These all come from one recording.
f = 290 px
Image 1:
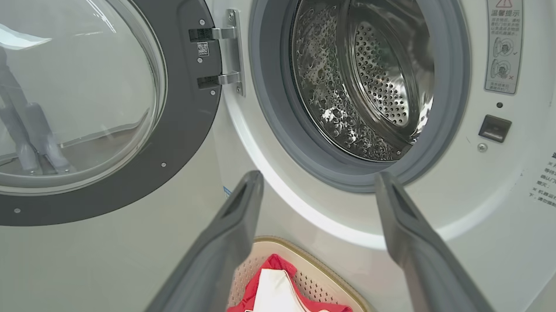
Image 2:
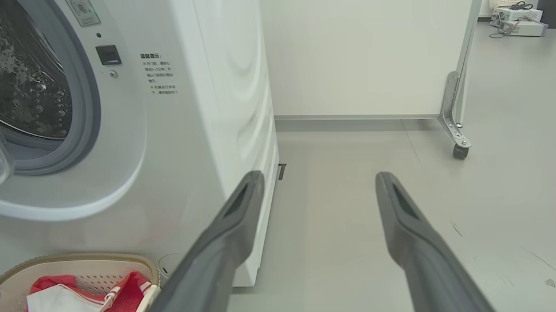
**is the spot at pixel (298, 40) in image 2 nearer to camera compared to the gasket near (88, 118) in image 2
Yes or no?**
No.

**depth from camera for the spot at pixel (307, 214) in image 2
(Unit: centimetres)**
73.3 cm.

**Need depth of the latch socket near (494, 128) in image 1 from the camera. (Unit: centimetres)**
23.5 cm.

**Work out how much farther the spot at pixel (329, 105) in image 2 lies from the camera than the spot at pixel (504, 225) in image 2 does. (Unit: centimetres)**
36.4 cm.

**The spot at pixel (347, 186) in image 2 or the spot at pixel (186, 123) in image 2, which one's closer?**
The spot at pixel (186, 123) in image 2.

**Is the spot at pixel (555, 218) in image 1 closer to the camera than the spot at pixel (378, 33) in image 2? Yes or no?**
Yes.

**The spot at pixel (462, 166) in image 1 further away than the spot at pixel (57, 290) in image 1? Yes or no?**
No.

